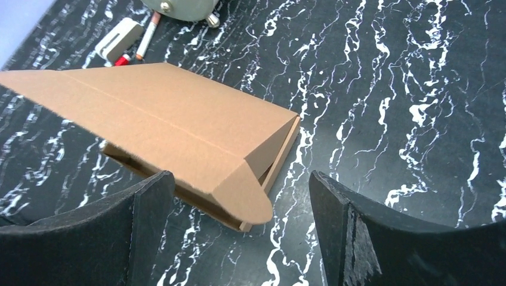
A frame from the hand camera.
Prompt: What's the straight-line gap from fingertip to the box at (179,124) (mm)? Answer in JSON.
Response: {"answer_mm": 129}

